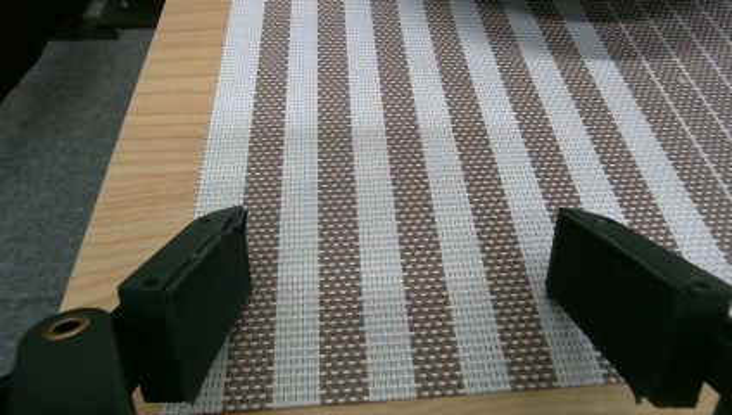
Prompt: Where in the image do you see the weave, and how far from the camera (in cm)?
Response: (415, 130), 12.7 cm

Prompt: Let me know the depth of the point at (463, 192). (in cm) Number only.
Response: 11.5

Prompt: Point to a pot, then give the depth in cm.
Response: Not in frame

